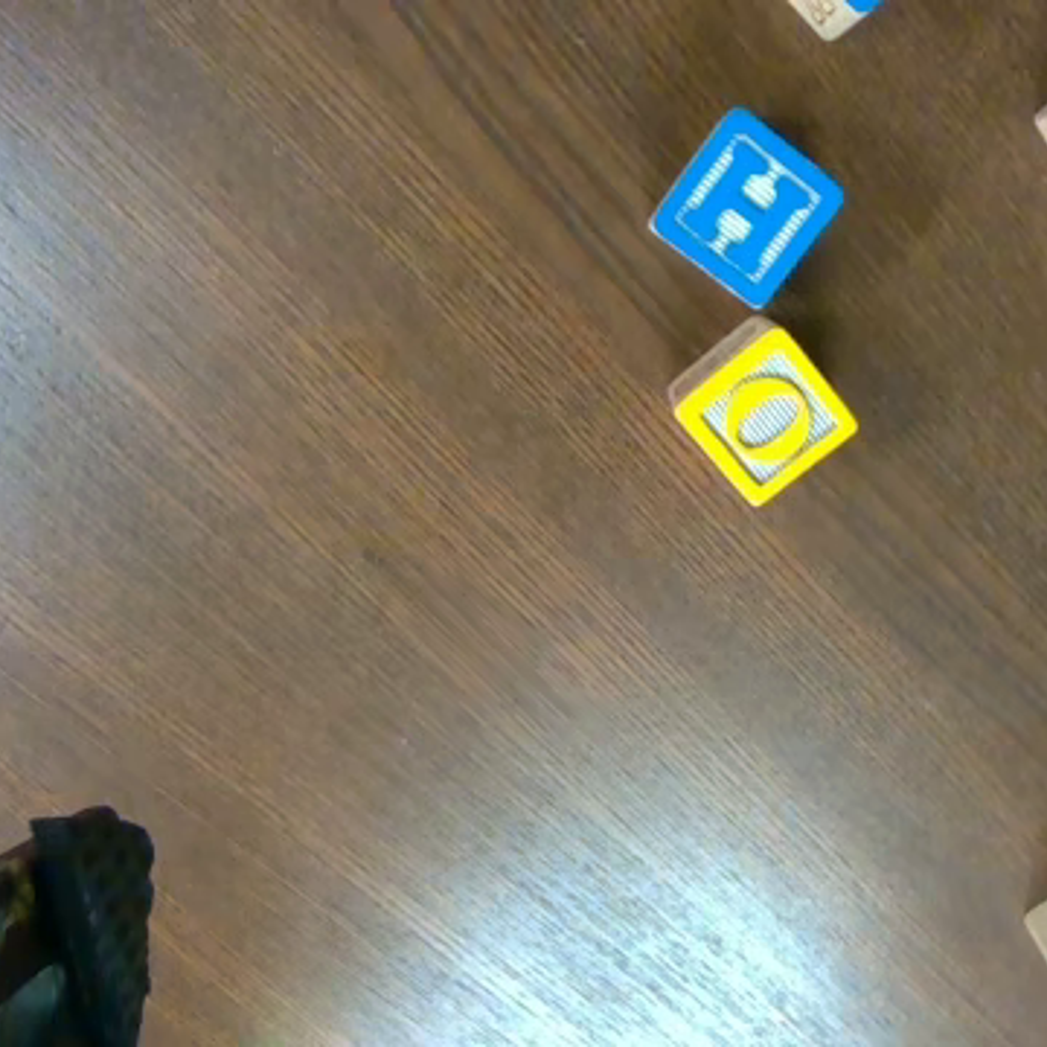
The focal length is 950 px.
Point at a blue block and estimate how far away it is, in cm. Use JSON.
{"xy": [748, 207], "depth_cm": 19.6}
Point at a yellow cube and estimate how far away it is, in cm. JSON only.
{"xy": [763, 411], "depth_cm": 21.0}
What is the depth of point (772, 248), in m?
0.198
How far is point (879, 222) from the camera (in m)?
0.227
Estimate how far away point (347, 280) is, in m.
0.233
